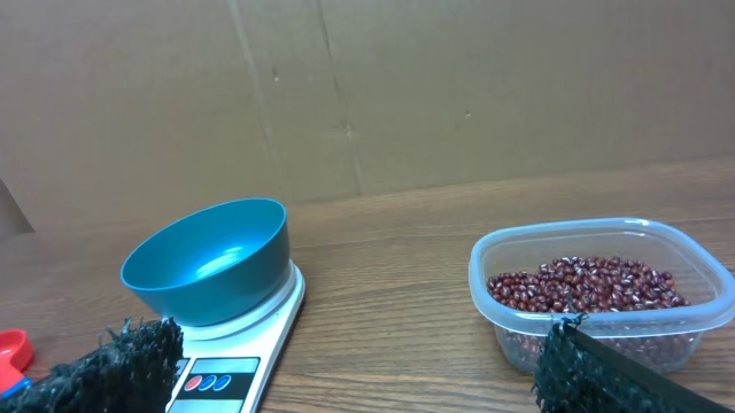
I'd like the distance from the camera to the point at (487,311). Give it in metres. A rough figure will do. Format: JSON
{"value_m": 0.25}
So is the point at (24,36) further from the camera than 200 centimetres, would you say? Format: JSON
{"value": false}
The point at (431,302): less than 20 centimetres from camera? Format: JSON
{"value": false}
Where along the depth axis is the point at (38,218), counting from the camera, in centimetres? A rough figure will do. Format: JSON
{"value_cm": 85}
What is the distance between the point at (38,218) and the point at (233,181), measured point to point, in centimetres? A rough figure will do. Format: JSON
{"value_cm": 54}
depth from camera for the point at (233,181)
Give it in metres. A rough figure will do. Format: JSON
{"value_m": 0.70}
